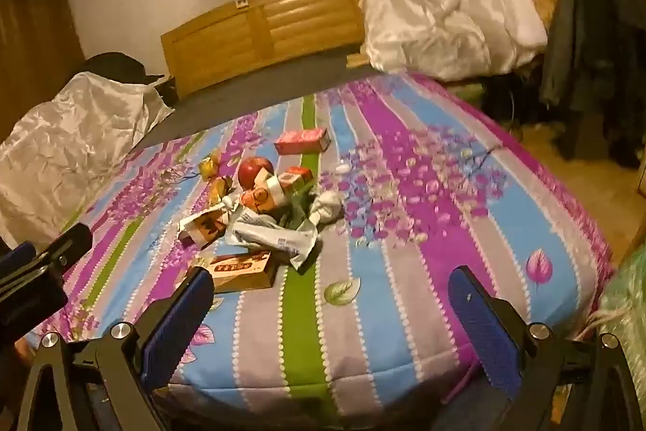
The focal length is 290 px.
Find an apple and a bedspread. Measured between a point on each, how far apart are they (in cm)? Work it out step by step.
Apple: pixel (250, 166), depth ~ 59.3 cm
Bedspread: pixel (438, 188), depth ~ 44.7 cm
Offset in the image plane ~ 34.2 cm
Depth offset = 59.3 - 44.7 = 14.6 cm
Straight-line distance = sqrt(offset in the image plane**2 + depth offset**2) = sqrt(34.2**2 + 14.6**2) = 37.2 cm
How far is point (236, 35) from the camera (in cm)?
177.1
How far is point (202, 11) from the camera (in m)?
1.691
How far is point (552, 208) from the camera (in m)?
0.329
